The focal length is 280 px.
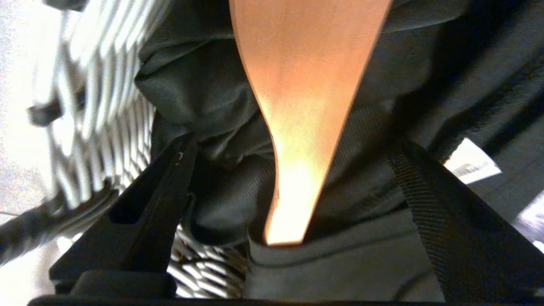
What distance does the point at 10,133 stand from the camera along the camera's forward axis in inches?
16.14

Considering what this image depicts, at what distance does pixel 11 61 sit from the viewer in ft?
1.162

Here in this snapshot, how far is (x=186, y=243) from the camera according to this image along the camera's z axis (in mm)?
215

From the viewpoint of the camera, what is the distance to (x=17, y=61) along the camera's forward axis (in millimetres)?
356

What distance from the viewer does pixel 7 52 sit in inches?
13.80

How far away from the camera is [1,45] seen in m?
0.347

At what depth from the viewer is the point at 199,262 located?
21.9 centimetres

